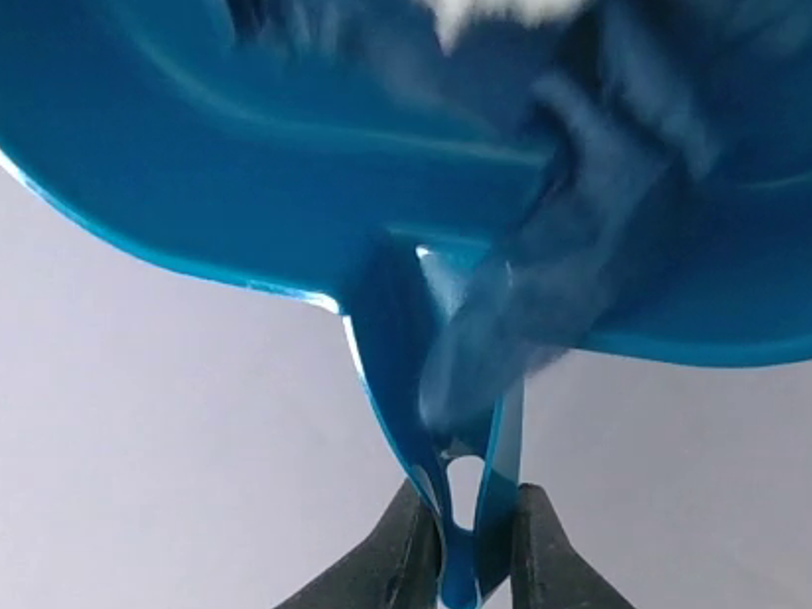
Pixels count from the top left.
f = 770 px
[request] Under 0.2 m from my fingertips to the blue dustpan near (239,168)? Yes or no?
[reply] yes
